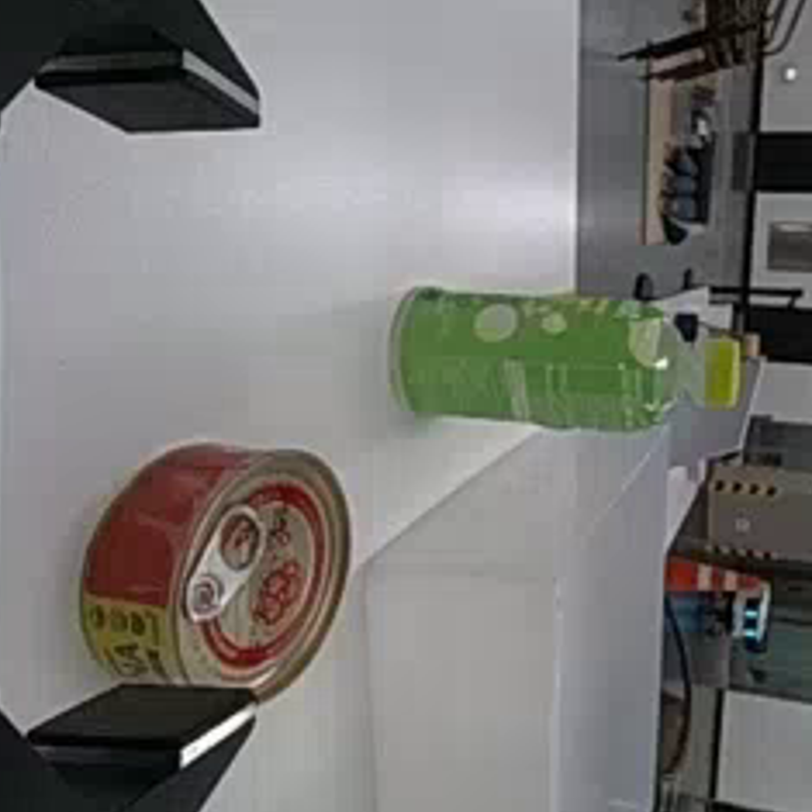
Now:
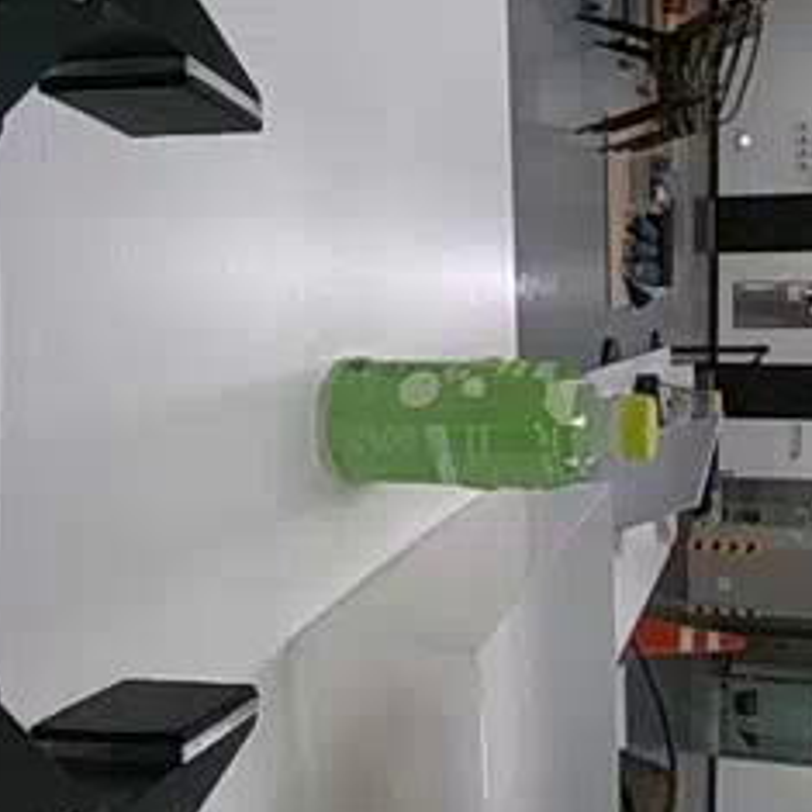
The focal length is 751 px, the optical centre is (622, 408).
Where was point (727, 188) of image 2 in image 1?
[769, 123]
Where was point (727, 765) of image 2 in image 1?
[734, 698]
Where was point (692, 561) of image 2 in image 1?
[712, 502]
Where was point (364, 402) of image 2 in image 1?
[441, 333]
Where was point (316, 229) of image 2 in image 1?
[393, 150]
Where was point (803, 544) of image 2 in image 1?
out of view
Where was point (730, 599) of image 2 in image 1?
[748, 541]
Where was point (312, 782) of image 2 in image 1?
[381, 705]
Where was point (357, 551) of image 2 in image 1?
[424, 482]
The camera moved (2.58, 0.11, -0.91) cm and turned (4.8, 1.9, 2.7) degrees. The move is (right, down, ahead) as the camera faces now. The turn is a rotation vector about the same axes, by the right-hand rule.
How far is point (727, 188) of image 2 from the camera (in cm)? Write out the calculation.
In image 1: (769, 123)
Lens distortion: small
With the camera's turn undone = (769, 123) rotated by (-4.8, -1.9, -2.7) degrees = (728, 189)
Parallax in x = 728 - 727 = 1 px, too small to triangulate
Depth by eye: about 1114.1 cm
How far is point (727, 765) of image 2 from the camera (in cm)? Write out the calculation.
In image 1: (734, 698)
Lens distortion: small
With the camera's turn undone = (734, 698) rotated by (-4.8, -1.9, -2.7) degrees = (728, 766)
Parallax in x = 728 - 727 = 1 px, too small to triangulate
Depth by eye: about 1240.5 cm
